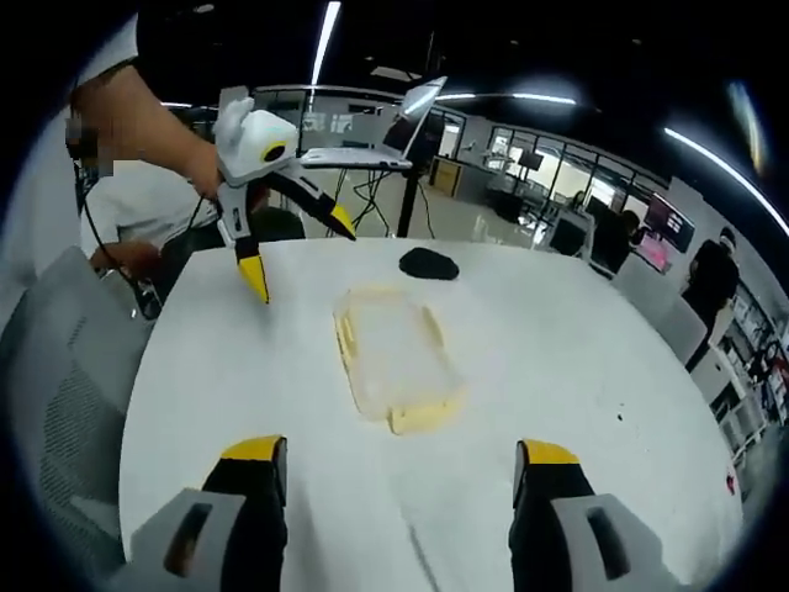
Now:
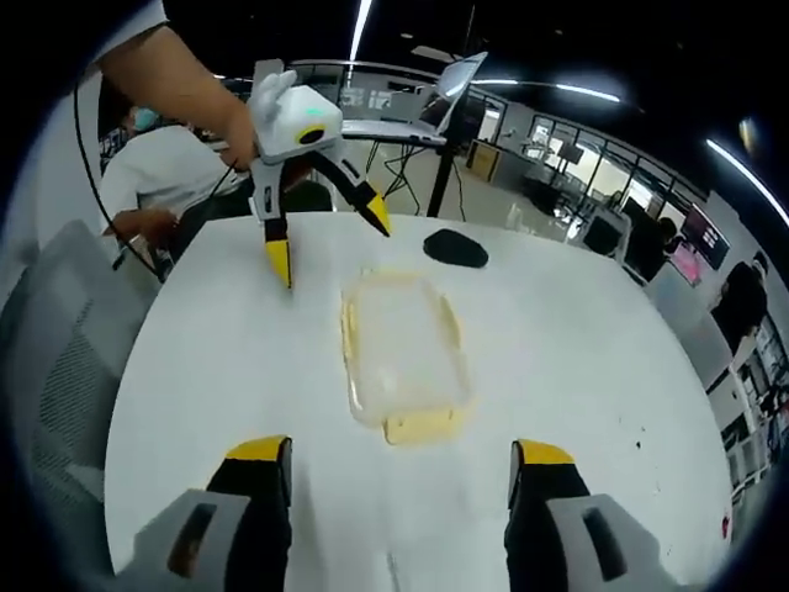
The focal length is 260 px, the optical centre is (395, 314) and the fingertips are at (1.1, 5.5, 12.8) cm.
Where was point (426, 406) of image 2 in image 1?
[422, 400]
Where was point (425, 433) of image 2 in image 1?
[425, 422]
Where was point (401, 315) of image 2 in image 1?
[388, 325]
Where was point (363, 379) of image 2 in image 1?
[363, 380]
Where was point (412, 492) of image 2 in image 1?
[420, 473]
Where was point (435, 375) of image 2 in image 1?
[426, 373]
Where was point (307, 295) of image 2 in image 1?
[298, 314]
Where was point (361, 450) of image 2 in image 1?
[367, 442]
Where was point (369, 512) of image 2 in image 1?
[379, 498]
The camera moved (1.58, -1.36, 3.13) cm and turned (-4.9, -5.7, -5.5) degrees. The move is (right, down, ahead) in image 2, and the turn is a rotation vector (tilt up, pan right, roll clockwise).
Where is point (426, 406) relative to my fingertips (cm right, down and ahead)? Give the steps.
Same point in image 1: (422, 400)
Lens distortion: small
With the camera's turn undone = (422, 400) rotated by (4.9, 5.7, 5.5) degrees = (440, 380)
Parallax in y = 380 - 406 = -26 px
Pixels from centre = 380 - 314 = 66 px
Depth = (focal length * move down - pixels from centre * move ahead) / parallax = (260 * (-1.36) - 66 * 3.13) / (-26) = (-353.6 - 206.58) / (-26) = -560.18 / (-26) = 21.5 cm
Right of the camera: about 2.7 cm
Down from the camera: about 8.0 cm
From the fingertips = (right, down, depth) - fingertips = (2.7, 8.0, 21.5) - (1.1, 5.5, 12.8) = (1.6, 2.5, 8.7) cm
If I closed now, would that point be between the fingertips? no
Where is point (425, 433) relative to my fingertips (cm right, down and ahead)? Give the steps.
Same point in image 1: (425, 422)
Lens distortion: too large to triangulate
Depth by eye: about 19.4 cm
Right of the camera: about 2.5 cm
Down from the camera: about 9.6 cm
From the fingertips = (right, down, depth) - fingertips = (2.5, 9.6, 19.4) - (1.1, 5.5, 12.8) = (1.4, 4.1, 6.6) cm
If I closed now, would that point be between the fingertips? no
